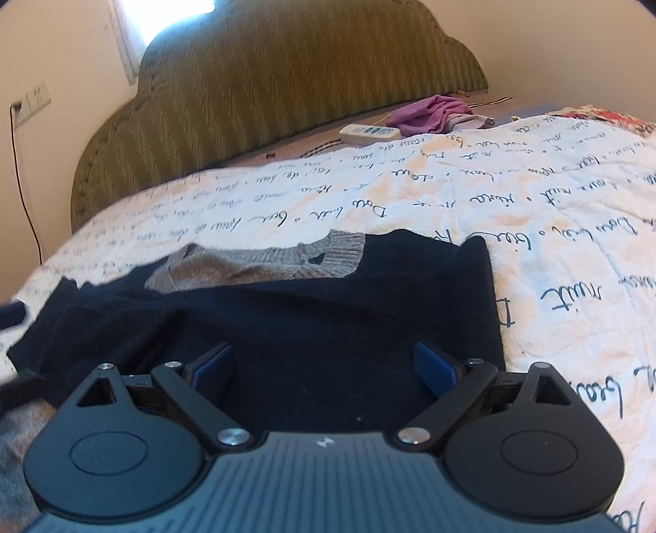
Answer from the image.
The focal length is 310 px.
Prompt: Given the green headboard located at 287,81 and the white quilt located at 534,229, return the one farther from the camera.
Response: The green headboard.

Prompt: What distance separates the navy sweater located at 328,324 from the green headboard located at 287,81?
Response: Around 102.3 cm, point to point.

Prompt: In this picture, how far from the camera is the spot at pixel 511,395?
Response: Looks like 7.8 cm.

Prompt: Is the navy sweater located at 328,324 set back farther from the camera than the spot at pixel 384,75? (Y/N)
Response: N

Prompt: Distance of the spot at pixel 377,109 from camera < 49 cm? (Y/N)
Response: N

